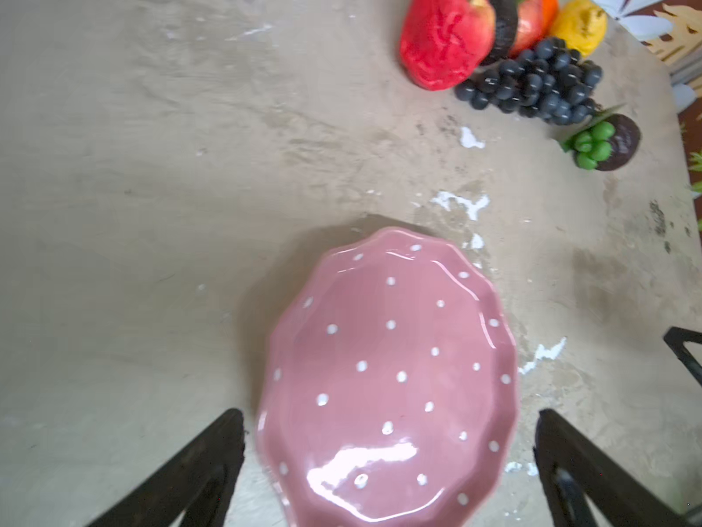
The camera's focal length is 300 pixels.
**Which direction in the image, down or up, should the dark purple fruit at <489, 80> be moved toward the pink polka-dot fruit bowl at <387, 412>?**
Down.

**To bring the dark purple fruit at <489, 80> into line with the stationary gripper, toward which side of the picture should it be moved?**
Left.

**Is the gripper's fingertip position past the dark purple fruit at <489, 80> after moving 47 cm forward? Yes or no?**
Yes.

